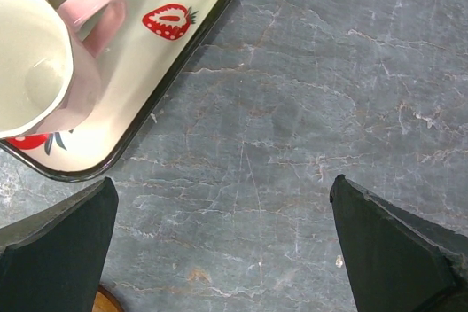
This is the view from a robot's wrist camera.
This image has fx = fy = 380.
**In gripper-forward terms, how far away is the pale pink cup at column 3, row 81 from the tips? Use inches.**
~4.6 inches

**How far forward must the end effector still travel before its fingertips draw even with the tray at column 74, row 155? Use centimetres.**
~10.6 centimetres

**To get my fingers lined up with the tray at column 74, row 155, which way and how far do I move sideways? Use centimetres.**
left: 12.2 centimetres

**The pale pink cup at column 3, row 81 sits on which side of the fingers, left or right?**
left

